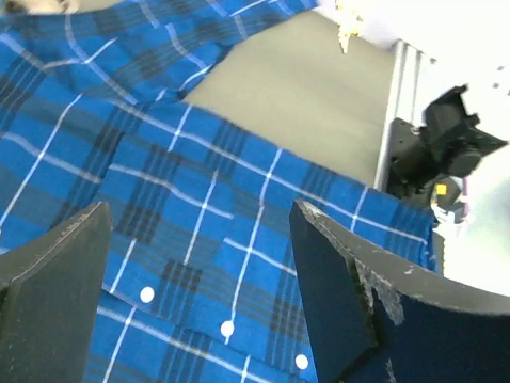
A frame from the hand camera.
Looking through the camera, the shirt seen at (34, 117) is about 450 millimetres away.
With the gripper as reference, the shirt seen at (34, 117) sits to the left.
